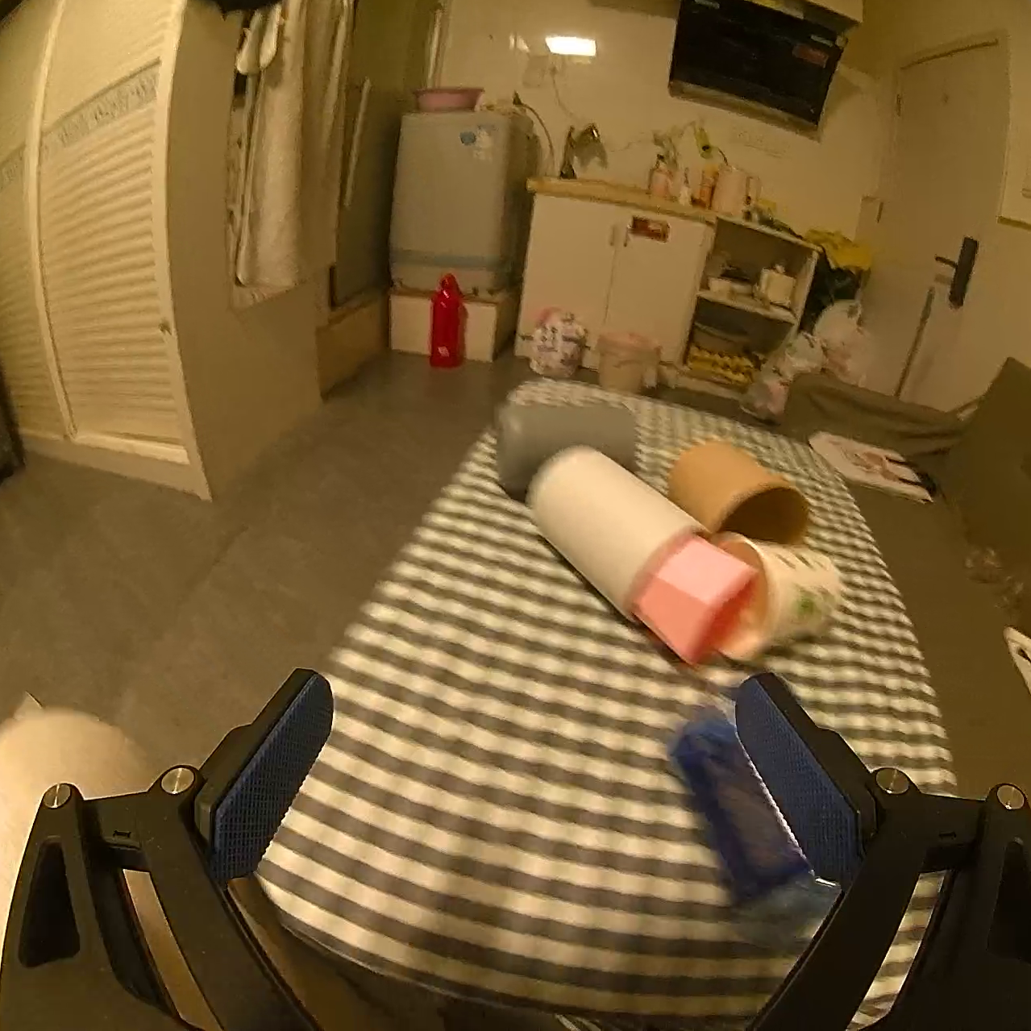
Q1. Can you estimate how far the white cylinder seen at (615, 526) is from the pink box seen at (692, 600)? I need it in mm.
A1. Just about 62 millimetres.

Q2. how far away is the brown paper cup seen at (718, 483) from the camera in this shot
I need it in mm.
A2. Maybe 308 millimetres.

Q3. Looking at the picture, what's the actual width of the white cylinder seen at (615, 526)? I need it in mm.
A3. About 67 millimetres, judging by the image.

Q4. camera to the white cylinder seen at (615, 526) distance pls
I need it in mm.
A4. Looks like 279 millimetres.

